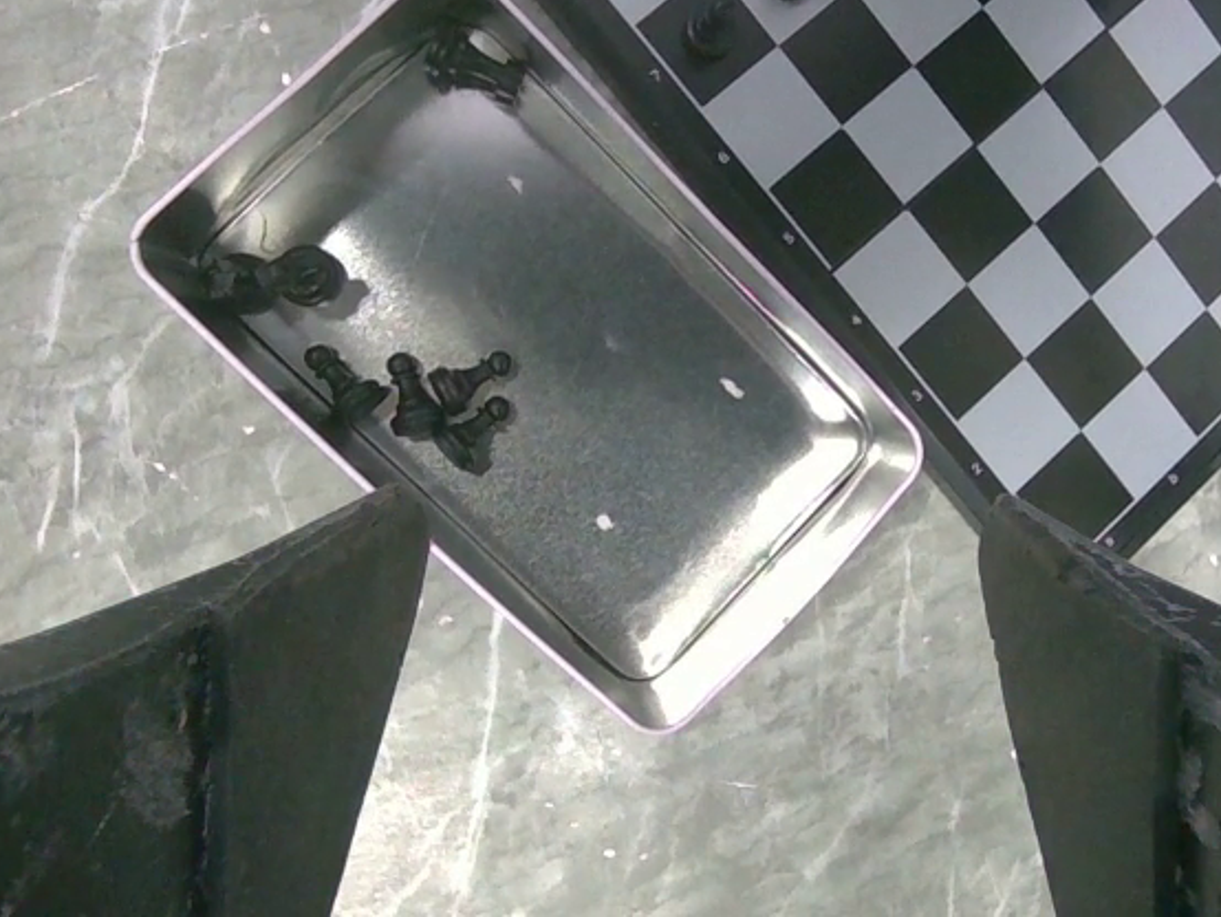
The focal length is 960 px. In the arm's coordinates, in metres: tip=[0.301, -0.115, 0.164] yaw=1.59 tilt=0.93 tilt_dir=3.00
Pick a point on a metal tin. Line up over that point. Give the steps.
Metal tin: at (704, 452)
Where the gripper would land: (618, 458)
Gap right in the image ≈ 0.027 m
Gap up in the image ≈ 0.001 m
Image right, in the arm's axes = (cos(yaw), sin(yaw)) = (cos(1.59), sin(1.59)) = (-0.019, 1.000)
Image up, in the arm's axes = (-sin(yaw), cos(yaw)) = (-1.000, -0.019)
Move = gap right · image right + gap up · image up = 0.027 · (-0.019, 1.000) + 0.001 · (-1.000, -0.019) = (-0.002, 0.027) m
New position = tip + move = (0.301, -0.115) + (-0.002, 0.027) = (0.299, -0.088) m
Length of the move = √((-0.002)² + 0.027²) = 0.027 m
Lined up before moving (within 0.02 m)? 0.027 ≥ 0.02, so no
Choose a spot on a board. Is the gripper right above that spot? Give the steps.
Board: at (1127, 111)
Where the gripper would land: (618, 458)
Gap right in the image ≈ 0.167 m
Gap up in the image ≈ 0.118 m
Image right, in the arm's axes = (cos(yaw), sin(yaw)) = (cos(1.59), sin(1.59)) = (-0.019, 1.000)
Image up, in the arm's axes = (-sin(yaw), cos(yaw)) = (-1.000, -0.019)
Move = gap right · image right + gap up · image up = 0.167 · (-0.019, 1.000) + 0.118 · (-1.000, -0.019) = (-0.121, 0.165) m
New position = tip + move = (0.301, -0.115) + (-0.121, 0.165) = (0.180, 0.050) m
Length of the move = √((-0.121)² + 0.165²) = 0.205 m
Lined up (within 0.02 m)? 0.205 ≥ 0.02, so no
